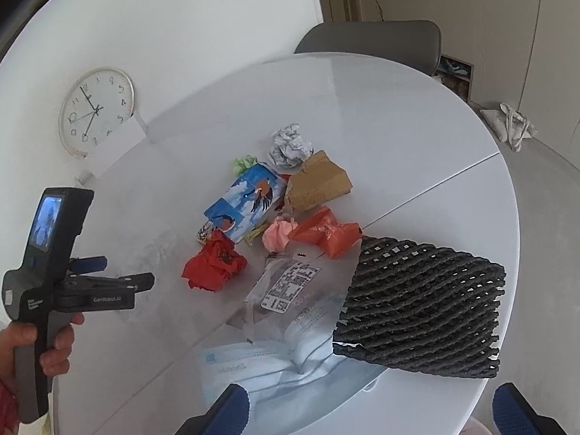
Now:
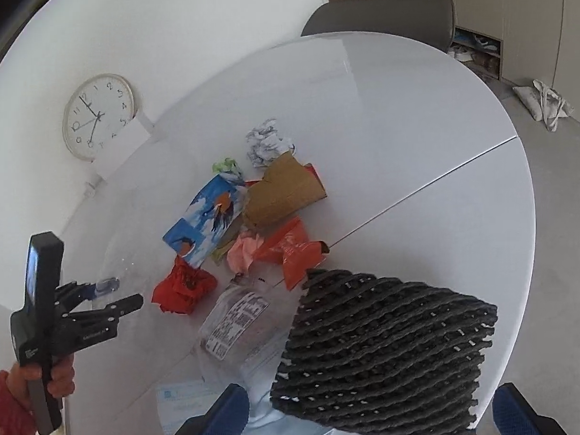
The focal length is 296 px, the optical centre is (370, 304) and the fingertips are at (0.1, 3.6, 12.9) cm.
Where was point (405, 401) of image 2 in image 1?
[447, 337]
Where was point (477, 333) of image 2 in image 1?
[493, 285]
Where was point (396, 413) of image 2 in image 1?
[441, 347]
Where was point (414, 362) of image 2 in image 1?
[451, 306]
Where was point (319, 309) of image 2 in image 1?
[375, 267]
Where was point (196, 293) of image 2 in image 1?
[231, 268]
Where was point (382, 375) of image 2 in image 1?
[428, 316]
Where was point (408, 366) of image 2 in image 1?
[447, 309]
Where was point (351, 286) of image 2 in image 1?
[399, 249]
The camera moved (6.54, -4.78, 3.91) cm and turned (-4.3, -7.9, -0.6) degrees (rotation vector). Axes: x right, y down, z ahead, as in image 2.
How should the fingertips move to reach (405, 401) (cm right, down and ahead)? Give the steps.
Same point in image 1: (447, 337)
Lens distortion: small
Without the rotation = (447, 337) rotated by (4.3, 7.9, 0.6) degrees = (492, 317)
Shift in x = 492 - 405 = 87 px
Pixels from centre = 492 - 370 = 122 px
Depth = (focal length * move right - pixels from centre * move ahead) / shift = (296 * 6.54 - 122 * 3.91) / 87 = (1935.84 - 477.02) / 87 = 1458.82 / 87 = 16.8 cm
Right of the camera: about 2.1 cm
Down from the camera: about 5.7 cm
Offset = (right, down, depth) - fingertips = (2.1, 5.7, 16.8) - (0.1, 3.6, 12.9) = (2.0, 2.1, 3.9) cm
If I closed now, would that point be between the fingertips? no
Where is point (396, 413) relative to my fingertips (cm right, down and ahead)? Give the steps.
Same point in image 1: (441, 347)
Lens distortion: small
Without the rotation = (441, 347) rotated by (4.3, 7.9, 0.6) degrees = (485, 327)
Shift in x = 485 - 396 = 89 px
Pixels from centre = 485 - 370 = 115 px
Depth = (focal length * move right - pixels from centre * move ahead) / shift = (296 * 6.54 - 115 * 3.91) / 89 = (1935.84 - 449.65) / 89 = 1486.19 / 89 = 16.7 cm
Right of the camera: about 1.6 cm
Down from the camera: about 6.5 cm
Offset = (right, down, depth) - fingertips = (1.6, 6.5, 16.7) - (0.1, 3.6, 12.9) = (1.5, 2.9, 3.8) cm
If I closed now, would that point be between the fingertips? no
